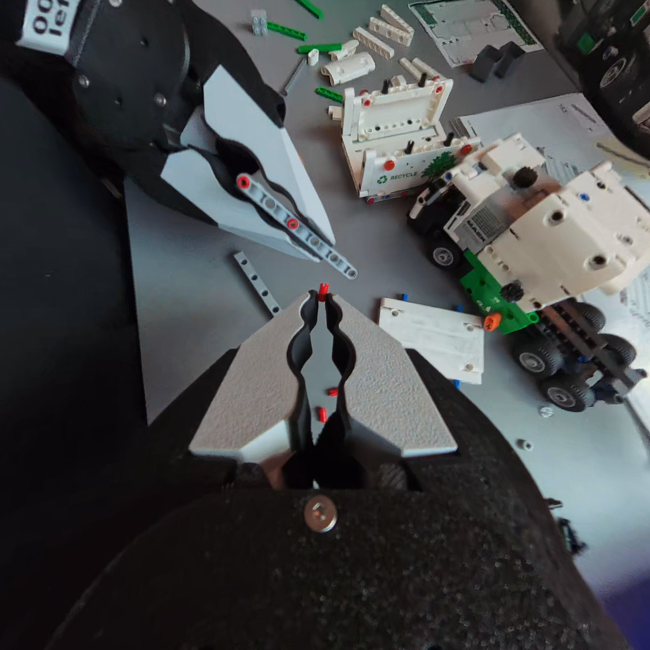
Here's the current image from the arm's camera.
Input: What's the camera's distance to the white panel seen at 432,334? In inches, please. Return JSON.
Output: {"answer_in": 8.7}
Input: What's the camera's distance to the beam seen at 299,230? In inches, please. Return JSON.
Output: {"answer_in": 6.2}
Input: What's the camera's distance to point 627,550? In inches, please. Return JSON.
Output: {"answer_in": 7.8}
